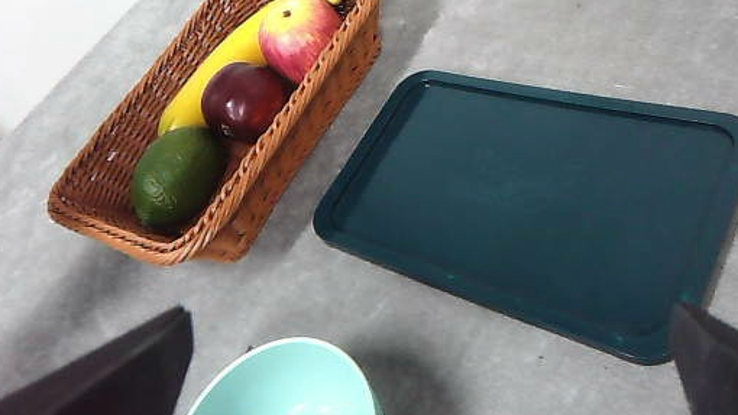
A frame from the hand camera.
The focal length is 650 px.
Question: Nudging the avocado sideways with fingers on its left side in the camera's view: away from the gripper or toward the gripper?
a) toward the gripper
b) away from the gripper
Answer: a

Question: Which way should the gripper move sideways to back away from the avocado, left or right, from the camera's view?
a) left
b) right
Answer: b

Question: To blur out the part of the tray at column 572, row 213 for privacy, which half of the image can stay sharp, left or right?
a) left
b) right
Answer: a

